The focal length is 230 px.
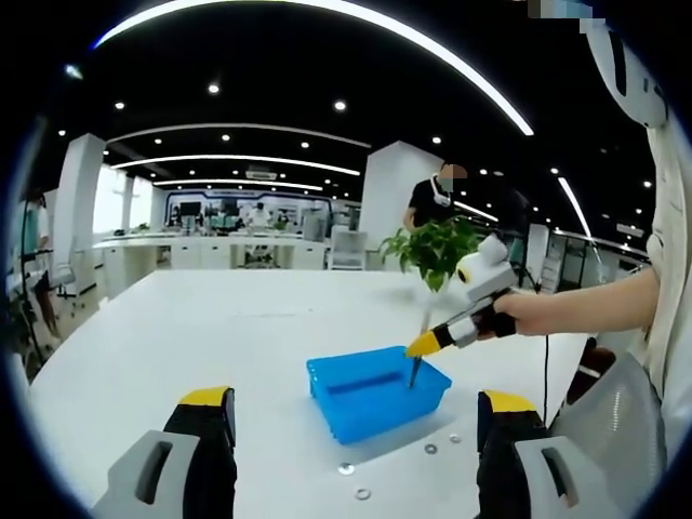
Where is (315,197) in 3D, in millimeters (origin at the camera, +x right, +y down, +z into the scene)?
(-1064, -2041, 5165)

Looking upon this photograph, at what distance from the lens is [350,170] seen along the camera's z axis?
16.209 ft

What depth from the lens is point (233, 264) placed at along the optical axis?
101.07 inches

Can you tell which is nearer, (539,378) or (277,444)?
(277,444)

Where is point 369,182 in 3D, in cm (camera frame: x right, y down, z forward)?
(17.9, -180.9, 385.8)

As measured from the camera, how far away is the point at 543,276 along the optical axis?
4.28 meters

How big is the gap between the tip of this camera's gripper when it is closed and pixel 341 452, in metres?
0.16

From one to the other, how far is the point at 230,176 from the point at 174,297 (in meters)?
5.49

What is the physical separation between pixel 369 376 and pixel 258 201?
5566 mm

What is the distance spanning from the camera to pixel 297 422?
0.24 meters

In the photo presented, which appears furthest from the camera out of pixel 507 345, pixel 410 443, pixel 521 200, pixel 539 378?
pixel 521 200

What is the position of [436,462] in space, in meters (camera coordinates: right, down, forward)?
(0.087, 0.204, 0.188)

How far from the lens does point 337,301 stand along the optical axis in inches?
29.03

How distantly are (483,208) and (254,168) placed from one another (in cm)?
544.7

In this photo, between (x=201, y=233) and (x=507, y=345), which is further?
(x=201, y=233)

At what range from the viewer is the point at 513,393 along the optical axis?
0.31 m

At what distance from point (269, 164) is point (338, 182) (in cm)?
174.9

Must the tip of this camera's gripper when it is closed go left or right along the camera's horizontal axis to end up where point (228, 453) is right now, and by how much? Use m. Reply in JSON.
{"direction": "left", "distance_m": 0.050}

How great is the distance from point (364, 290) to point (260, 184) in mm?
5182

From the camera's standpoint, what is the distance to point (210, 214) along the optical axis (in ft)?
15.06

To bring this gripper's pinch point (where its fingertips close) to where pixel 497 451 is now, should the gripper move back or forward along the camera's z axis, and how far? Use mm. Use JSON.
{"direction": "back", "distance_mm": 64}

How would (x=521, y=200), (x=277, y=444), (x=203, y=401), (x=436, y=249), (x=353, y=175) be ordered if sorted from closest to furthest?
(x=203, y=401) → (x=277, y=444) → (x=436, y=249) → (x=521, y=200) → (x=353, y=175)

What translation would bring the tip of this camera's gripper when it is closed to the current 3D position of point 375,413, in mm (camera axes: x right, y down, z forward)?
(14, 82, 100)

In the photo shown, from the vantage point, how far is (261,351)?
0.38 m

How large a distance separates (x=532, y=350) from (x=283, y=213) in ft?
17.87

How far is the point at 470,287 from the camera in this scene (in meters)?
0.29
